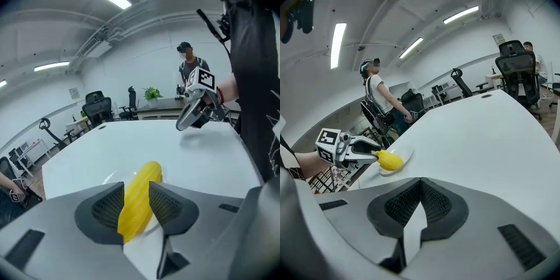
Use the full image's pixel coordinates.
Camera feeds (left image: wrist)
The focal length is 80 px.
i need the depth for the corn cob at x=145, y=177 I'd estimate 13.6 cm.
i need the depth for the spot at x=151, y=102 I'd estimate 79.4 cm.
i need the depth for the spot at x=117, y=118 I'd estimate 300.3 cm.
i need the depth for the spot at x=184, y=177 I'd estimate 16.1 cm.
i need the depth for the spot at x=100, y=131 I'd estimate 53.3 cm.
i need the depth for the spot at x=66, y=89 I'd estimate 266.8 cm.
